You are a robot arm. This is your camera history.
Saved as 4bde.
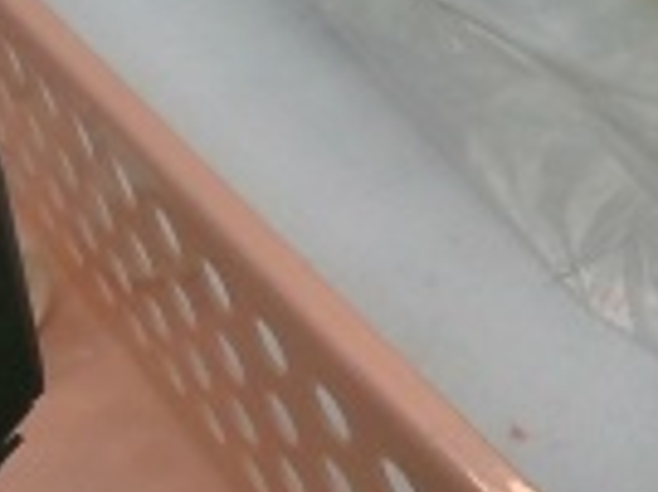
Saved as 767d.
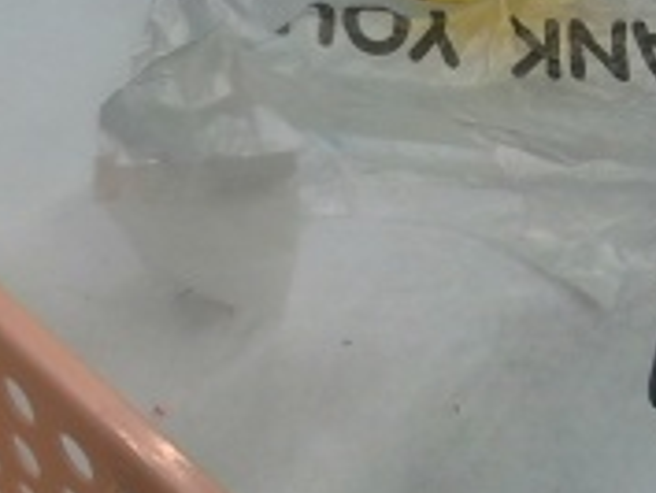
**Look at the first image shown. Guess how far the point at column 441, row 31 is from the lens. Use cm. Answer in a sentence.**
The distance from the camera to the point at column 441, row 31 comes out to 28 cm.

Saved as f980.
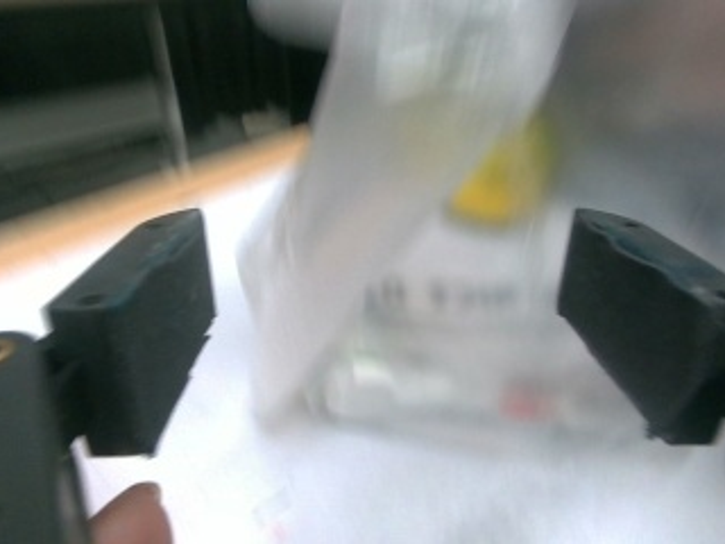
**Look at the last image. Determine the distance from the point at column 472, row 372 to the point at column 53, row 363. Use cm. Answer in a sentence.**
The 3D distance between the point at column 472, row 372 and the point at column 53, row 363 comes to 26 cm.

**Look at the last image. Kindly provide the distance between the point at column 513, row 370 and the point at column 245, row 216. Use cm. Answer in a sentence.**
The actual distance between the point at column 513, row 370 and the point at column 245, row 216 is close to 26 cm.

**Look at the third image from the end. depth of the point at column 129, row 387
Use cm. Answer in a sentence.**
The distance from the camera to the point at column 129, row 387 comes out to 23 cm.

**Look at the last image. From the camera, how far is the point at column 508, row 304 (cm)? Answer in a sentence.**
Along the camera's viewing axis, the point at column 508, row 304 is 35 cm out.

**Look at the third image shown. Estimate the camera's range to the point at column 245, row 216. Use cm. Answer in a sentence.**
The point at column 245, row 216 appears at a camera distance of 43 cm.

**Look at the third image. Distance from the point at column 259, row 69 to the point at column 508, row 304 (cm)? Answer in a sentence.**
Going straight from the point at column 508, row 304 to the point at column 259, row 69 covers 192 cm.

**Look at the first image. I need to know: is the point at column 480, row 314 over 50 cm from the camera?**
no

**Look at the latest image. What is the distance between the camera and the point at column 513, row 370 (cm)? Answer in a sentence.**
Along the camera's viewing axis, the point at column 513, row 370 is 31 cm out.

